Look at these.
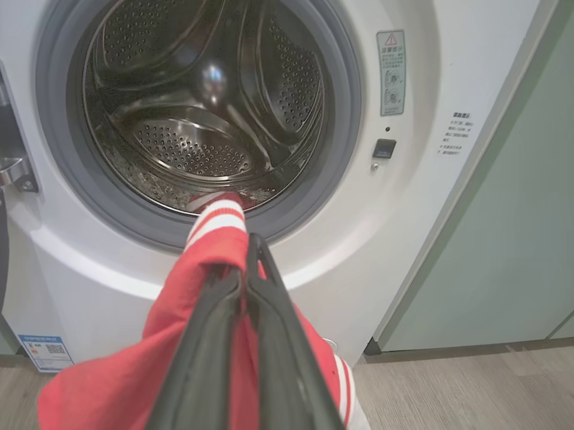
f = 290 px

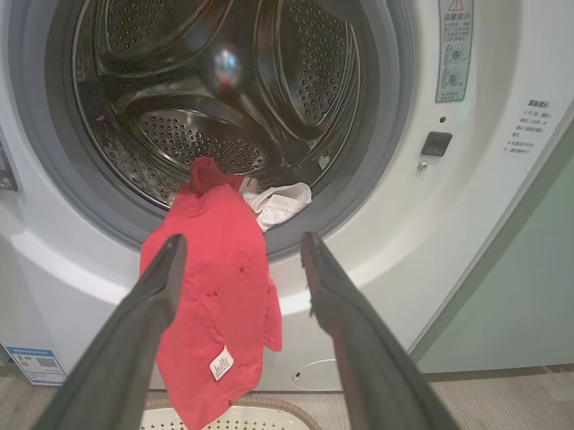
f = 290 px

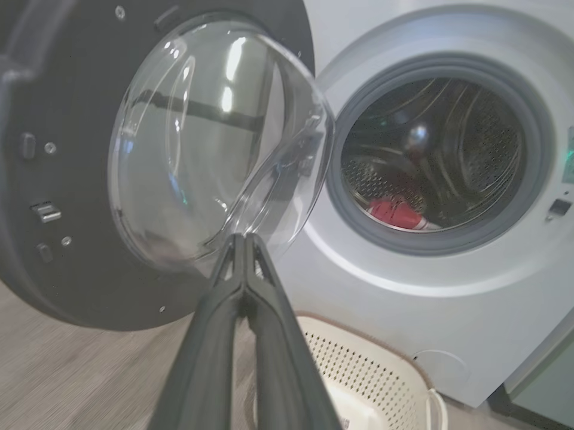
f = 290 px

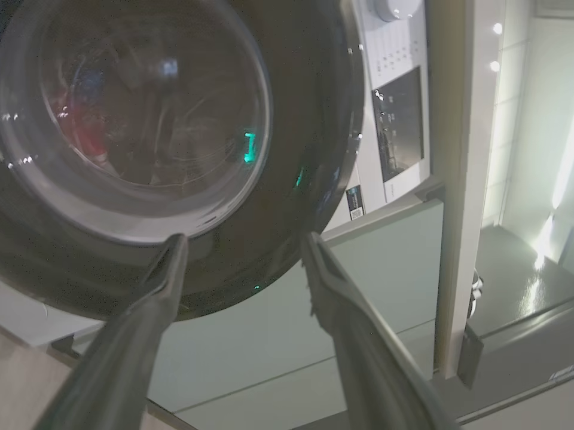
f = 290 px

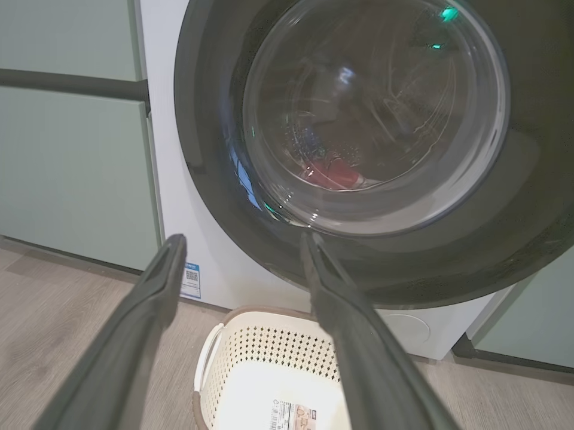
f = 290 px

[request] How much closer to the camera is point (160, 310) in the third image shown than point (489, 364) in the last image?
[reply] 336mm
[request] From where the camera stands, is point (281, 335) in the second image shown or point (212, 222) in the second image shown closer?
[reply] point (212, 222) in the second image shown
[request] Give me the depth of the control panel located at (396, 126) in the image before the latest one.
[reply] approximately 446mm
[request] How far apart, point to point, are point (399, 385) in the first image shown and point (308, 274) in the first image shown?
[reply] approximately 390mm
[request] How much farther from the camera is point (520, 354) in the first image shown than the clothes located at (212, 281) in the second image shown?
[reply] 449mm
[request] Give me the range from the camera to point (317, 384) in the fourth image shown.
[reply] approximately 886mm
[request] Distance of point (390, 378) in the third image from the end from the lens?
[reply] approximately 612mm
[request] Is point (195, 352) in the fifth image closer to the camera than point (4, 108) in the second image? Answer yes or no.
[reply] no
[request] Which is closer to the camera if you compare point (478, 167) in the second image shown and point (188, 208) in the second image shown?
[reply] point (478, 167) in the second image shown
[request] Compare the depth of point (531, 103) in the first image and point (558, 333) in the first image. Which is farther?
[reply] point (558, 333) in the first image
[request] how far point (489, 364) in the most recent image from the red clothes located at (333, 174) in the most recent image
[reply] approximately 588mm
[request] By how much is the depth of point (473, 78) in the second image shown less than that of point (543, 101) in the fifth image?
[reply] 82mm
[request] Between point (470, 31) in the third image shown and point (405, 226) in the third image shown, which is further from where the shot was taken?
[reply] point (405, 226) in the third image shown
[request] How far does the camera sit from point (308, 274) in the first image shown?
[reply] approximately 436mm
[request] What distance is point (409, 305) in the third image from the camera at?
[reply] approximately 620mm
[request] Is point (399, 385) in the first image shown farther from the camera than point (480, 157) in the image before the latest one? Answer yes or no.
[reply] yes
